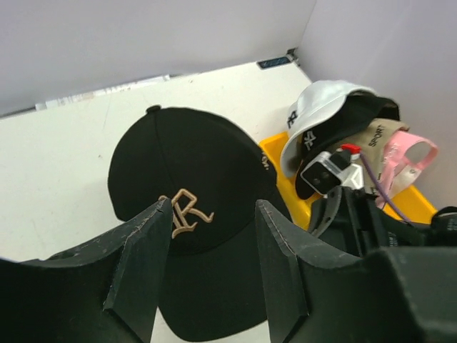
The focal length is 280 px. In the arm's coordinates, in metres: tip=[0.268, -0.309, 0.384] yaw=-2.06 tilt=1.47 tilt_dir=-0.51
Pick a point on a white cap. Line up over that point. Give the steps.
White cap: at (323, 98)
Going straight down, the gripper lands at: (182, 307)
Error right in the picture ~ 0.222 m
Error up in the picture ~ 0.337 m
Picture right, in the arm's axes = (cos(yaw), sin(yaw)) = (cos(-2.06), sin(-2.06)) = (-0.470, -0.883)
Picture up, in the arm's axes = (-sin(yaw), cos(yaw)) = (0.883, -0.470)
Move = error right * picture right + error up * picture up = 0.222 * (-0.470, -0.883) + 0.337 * (0.883, -0.470) = (0.193, -0.354) m
Target = tip + move = (0.268, -0.309) + (0.193, -0.354) = (0.461, -0.663) m
Distance to move = sqrt(0.193**2 + (-0.354)**2) = 0.403 m
Lined up to begin with (within 0.02 m)? 0.403 >= 0.02, so no
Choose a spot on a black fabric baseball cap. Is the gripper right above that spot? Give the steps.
Black fabric baseball cap: at (359, 110)
Going straight down, the gripper lands at: (182, 307)
Error right in the picture ~ 0.277 m
Error up in the picture ~ 0.301 m
Picture right, in the arm's axes = (cos(yaw), sin(yaw)) = (cos(-2.06), sin(-2.06)) = (-0.470, -0.883)
Picture up, in the arm's axes = (-sin(yaw), cos(yaw)) = (0.883, -0.470)
Move = error right * picture right + error up * picture up = 0.277 * (-0.470, -0.883) + 0.301 * (0.883, -0.470) = (0.136, -0.386) m
Target = tip + move = (0.268, -0.309) + (0.136, -0.386) = (0.404, -0.695) m
Distance to move = sqrt(0.136**2 + (-0.386)**2) = 0.409 m
Lined up (within 0.02 m)? 0.409 >= 0.02, so no
